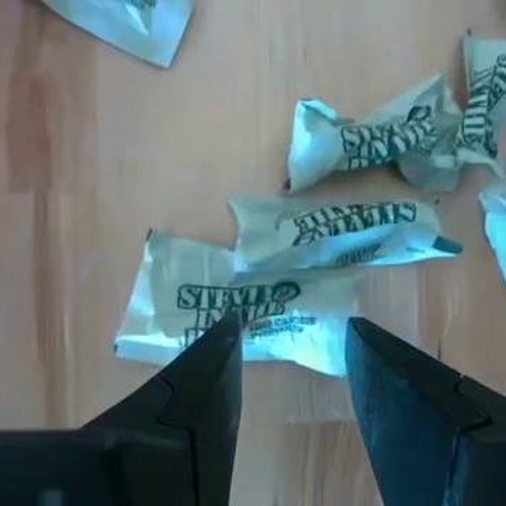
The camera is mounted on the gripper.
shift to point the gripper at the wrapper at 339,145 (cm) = right: 1.1 / up: 4.3
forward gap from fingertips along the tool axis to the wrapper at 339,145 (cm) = 2.0
